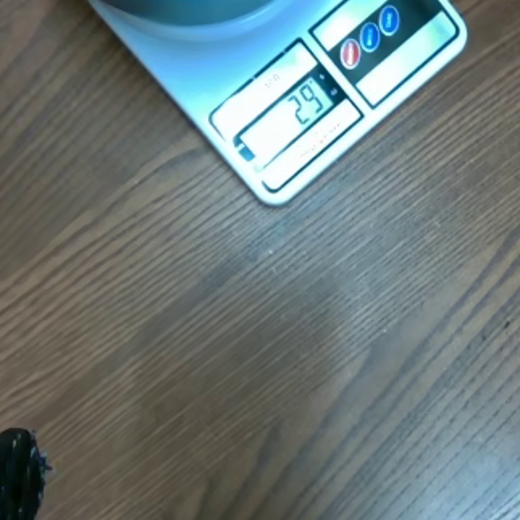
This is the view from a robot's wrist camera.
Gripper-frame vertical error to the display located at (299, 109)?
up by 1.1 in

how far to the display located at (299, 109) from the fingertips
9.0 in

